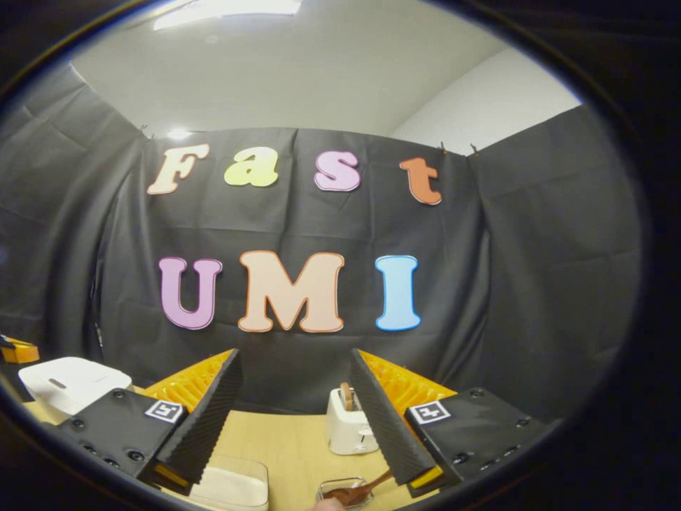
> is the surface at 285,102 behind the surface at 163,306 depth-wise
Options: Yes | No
Yes
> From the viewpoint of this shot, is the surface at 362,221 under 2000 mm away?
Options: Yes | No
Yes
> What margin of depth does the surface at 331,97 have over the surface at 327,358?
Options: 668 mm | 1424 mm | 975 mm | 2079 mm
1424 mm
